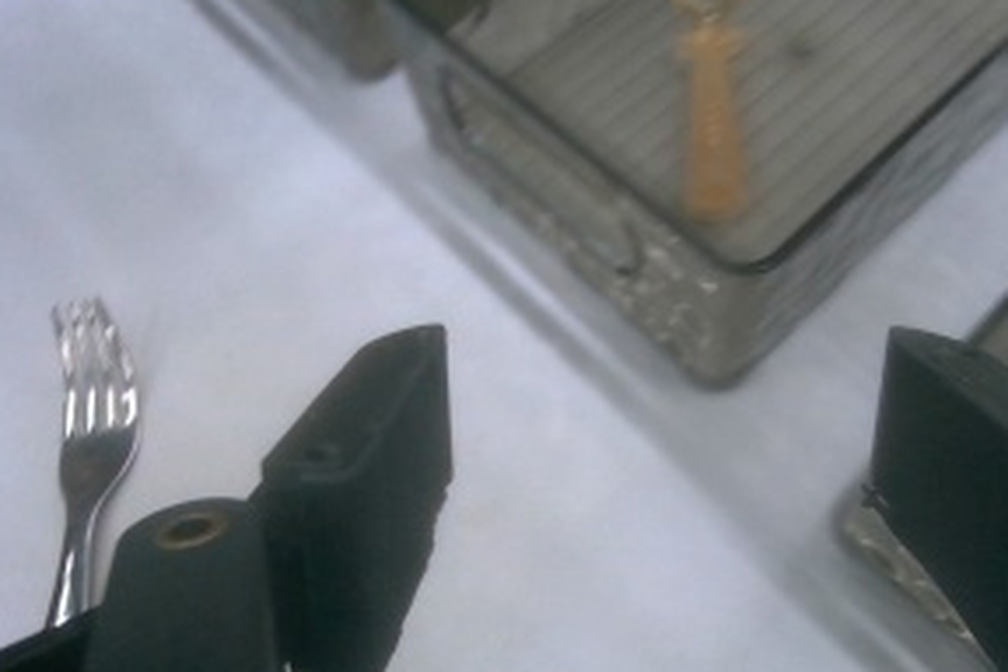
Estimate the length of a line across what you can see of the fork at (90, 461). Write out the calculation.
Physical span ≈ 2.1 cm
Edge pixels: (61, 461), (127, 463)
Apparent span = √((127 - 61)² + (463 - 461)²) = 66 px
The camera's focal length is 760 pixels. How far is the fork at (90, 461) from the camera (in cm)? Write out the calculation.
Depth = focal length · physical span / apparent span = 760 · 2.1 / 66 = 24.2 cm
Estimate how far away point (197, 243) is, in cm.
27.2
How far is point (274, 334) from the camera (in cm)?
25.3
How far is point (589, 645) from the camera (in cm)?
20.6
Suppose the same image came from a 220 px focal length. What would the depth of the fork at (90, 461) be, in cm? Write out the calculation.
Depth = focal length · physical span / apparent span = 220 · 2.1 / 66 = 7.0 cm
